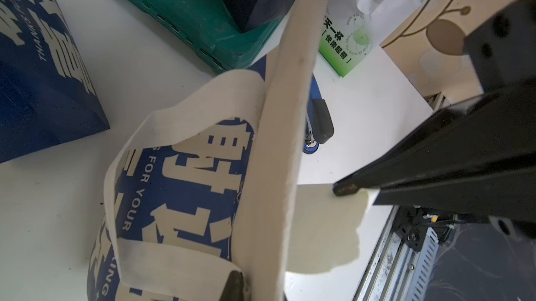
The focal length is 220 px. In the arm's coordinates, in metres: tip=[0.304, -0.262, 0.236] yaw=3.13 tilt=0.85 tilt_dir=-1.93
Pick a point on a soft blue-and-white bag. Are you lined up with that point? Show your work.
Soft blue-and-white bag: pixel (178, 173)
Where the gripper would land if lowered vertically: (195, 250)
Error right in the image ≈ -0.034 m
Error up in the image ≈ 0.062 m
Image right, in the arm's axes = (cos(yaw), sin(yaw)) = (cos(3.13), sin(3.13)) = (-1.000, 0.012)
Image up, in the arm's axes = (-sin(yaw), cos(yaw)) = (-0.012, -1.000)
Move = error right * image right + error up * image up = -0.034 * (-1.000, 0.012) + 0.062 * (-0.012, -1.000) = (0.033, -0.062) m
Target = tip + move = (0.304, -0.262) + (0.033, -0.062) = (0.337, -0.324) m
Length of the move = sqrt(0.033^2 + (-0.062)^2) = 0.070 m
Lined up (within 0.02 m)? 0.070 >= 0.02, so no
